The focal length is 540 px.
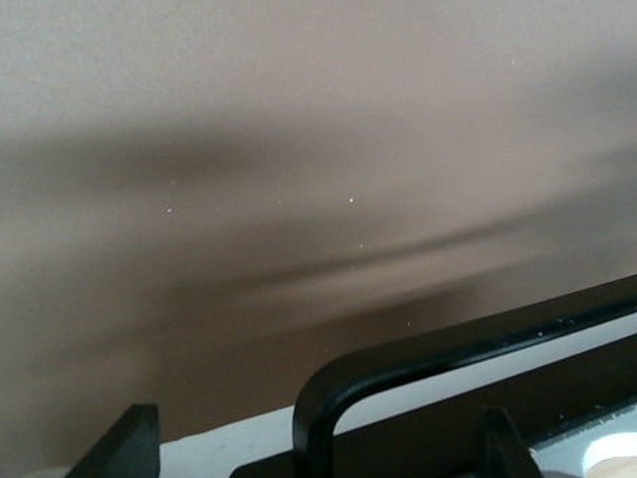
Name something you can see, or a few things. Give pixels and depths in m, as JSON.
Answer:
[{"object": "handle", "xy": [499, 343], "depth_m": 0.164}, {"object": "panel", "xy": [183, 466], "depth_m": 0.166}]

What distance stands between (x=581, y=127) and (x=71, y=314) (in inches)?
12.51

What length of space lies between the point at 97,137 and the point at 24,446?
152 millimetres

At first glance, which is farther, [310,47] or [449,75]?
[449,75]

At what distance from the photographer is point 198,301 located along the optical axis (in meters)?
0.28

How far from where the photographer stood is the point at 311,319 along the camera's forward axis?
30.5cm

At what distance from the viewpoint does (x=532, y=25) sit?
0.30 meters

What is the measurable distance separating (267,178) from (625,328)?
6.83 inches

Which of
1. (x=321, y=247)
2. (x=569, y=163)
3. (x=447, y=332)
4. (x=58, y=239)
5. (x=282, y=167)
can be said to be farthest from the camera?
(x=569, y=163)

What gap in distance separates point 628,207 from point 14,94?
15.23 inches

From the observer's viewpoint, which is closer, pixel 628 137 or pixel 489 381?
pixel 489 381

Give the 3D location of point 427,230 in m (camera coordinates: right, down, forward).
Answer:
(0.065, -0.006, 0.317)

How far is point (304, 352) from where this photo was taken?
310mm

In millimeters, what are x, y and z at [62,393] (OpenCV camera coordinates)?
(-121, 73, 264)

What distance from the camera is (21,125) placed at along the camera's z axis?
8.83 inches

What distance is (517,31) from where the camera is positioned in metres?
0.30

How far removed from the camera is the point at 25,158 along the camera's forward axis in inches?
9.00

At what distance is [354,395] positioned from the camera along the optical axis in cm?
14.9
